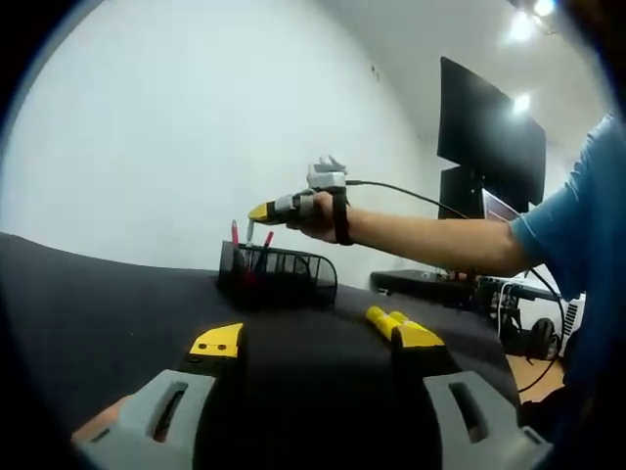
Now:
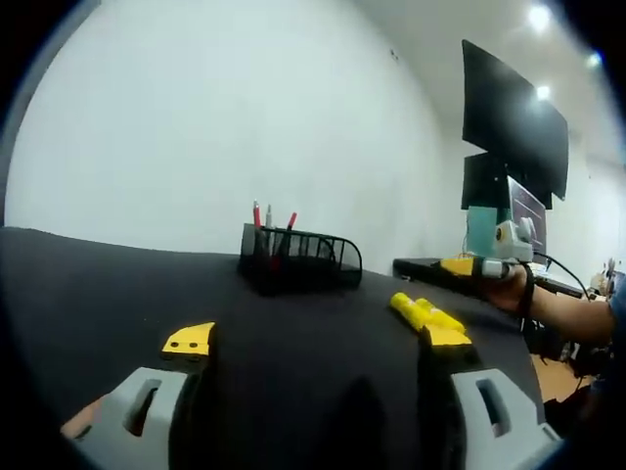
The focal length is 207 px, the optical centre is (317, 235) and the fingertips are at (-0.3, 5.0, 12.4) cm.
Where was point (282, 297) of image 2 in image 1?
[260, 311]
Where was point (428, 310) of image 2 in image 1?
[402, 322]
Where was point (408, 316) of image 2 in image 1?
[383, 329]
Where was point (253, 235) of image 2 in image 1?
[232, 252]
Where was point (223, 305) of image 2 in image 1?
[206, 318]
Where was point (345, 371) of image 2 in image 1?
[330, 377]
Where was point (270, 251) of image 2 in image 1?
[248, 267]
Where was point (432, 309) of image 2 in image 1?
[406, 321]
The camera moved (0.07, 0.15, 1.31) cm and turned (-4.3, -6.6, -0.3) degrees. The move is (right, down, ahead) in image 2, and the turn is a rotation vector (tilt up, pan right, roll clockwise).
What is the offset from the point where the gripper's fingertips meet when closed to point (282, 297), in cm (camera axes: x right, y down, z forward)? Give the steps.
Match in image 1: (260, 311)
Lens distortion: small
Corrected for the turn = (260, 311) rotated by (4.3, 6.6, 0.3) degrees = (286, 292)
Parallax in y = 292 - 297 = -5 px, too small to triangulate
Depth by eye ≈ 31.0 cm
Right of the camera ≈ -5.4 cm
Down from the camera ≈ 9.6 cm
From the fingertips = (right, down, depth) - fingertips = (-5.4, 9.6, 31.0) - (-0.3, 5.0, 12.4) = (-5.1, 4.6, 18.6) cm
If I closed now, would that point be between the fingertips? no
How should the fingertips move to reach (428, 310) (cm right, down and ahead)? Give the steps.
Match in image 1: (402, 322)
Lens distortion: too large to triangulate
Depth by eye ≈ 25.6 cm
Right of the camera ≈ 16.3 cm
Down from the camera ≈ 10.9 cm
From the fingertips = (right, down, depth) - fingertips = (16.3, 10.9, 25.6) - (-0.3, 5.0, 12.4) = (16.6, 5.9, 13.2) cm
If I closed now, would that point be between the fingertips? no
